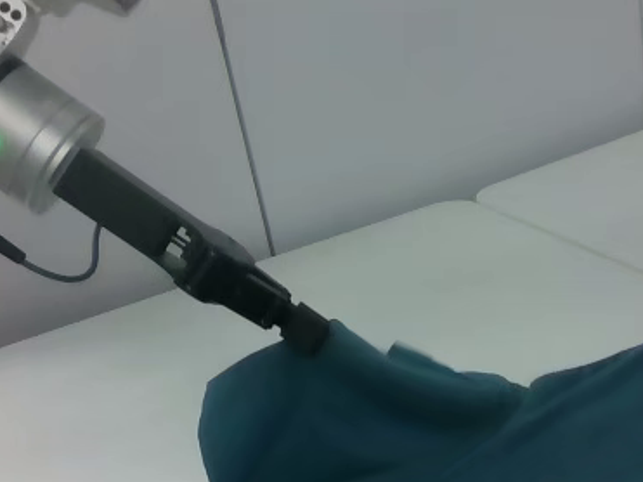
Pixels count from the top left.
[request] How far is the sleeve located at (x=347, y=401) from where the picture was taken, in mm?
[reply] 529 mm
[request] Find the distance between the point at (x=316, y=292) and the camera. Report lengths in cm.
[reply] 78.4 cm
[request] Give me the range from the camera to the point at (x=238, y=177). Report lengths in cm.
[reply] 87.3 cm
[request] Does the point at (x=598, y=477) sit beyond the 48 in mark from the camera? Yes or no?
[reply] no
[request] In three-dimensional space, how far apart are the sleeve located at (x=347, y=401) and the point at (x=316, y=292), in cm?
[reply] 26.0 cm
